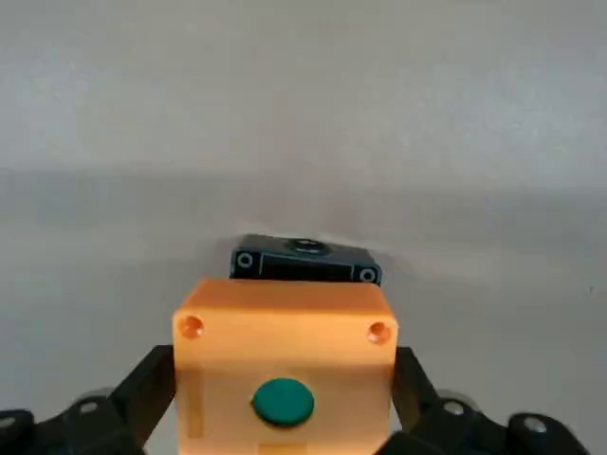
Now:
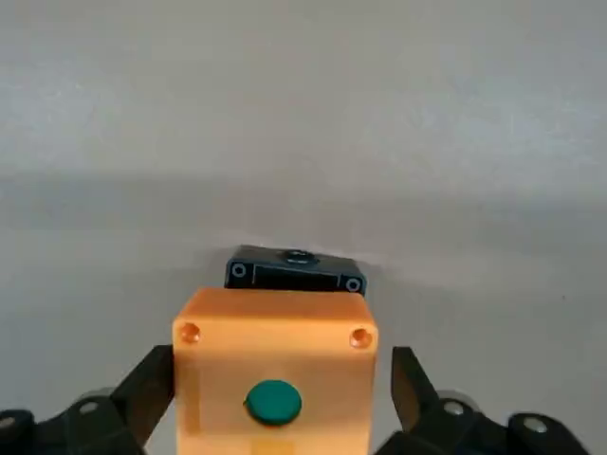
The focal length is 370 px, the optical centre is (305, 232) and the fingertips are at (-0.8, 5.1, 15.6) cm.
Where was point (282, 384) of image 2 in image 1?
[292, 382]
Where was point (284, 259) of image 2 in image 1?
[293, 248]
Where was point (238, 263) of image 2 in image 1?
[244, 253]
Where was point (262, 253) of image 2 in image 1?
[269, 242]
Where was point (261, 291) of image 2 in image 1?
[269, 282]
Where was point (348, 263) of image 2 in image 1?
[361, 252]
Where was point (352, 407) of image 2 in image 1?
[367, 409]
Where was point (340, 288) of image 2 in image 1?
[353, 279]
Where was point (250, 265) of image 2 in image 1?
[257, 255]
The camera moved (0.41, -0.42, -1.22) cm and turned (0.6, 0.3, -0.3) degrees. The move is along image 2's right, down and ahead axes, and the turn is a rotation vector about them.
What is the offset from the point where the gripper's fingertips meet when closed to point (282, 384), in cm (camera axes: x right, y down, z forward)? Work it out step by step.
In image 1: (292, 382)
Lens distortion: small
Corrected for the turn = (292, 382) rotated by (-0.6, -0.3, 0.3) degrees = (289, 386)
Parallax in x = 289 - 282 = 7 px, too small to triangulate
Estimated depth ≈ 13.5 cm
Right of the camera = (x - centre x) * depth / focal length = (282 - 305) * 13.5 / 370 = -0.8 cm
Down from the camera = (y - centre y) * depth / focal length = (384 - 232) * 13.5 / 370 = 5.5 cm
Offset = (right, down, depth) - fingertips = (-0.8, 5.5, 13.5) - (-0.8, 5.1, 15.6) = (0.0, 0.4, -2.1) cm
Between the fingers? yes
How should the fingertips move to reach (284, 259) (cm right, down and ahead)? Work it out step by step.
In image 1: (293, 248)
Lens distortion: small
Corrected for the turn = (293, 248) rotated by (-0.6, -0.3, 0.3) degrees = (291, 252)
Parallax in x = 291 - 284 = 7 px, too small to triangulate
Estimated depth ≈ 19.2 cm
Right of the camera = (x - centre x) * depth / focal length = (284 - 305) * 19.2 / 370 = -1.1 cm
Down from the camera = (y - centre y) * depth / focal length = (259 - 232) * 19.2 / 370 = 1.4 cm
Offset = (right, down, depth) - fingertips = (-1.1, 1.4, 19.2) - (-0.8, 5.1, 15.6) = (-0.3, -3.7, 3.6) cm
Between the fingers? no
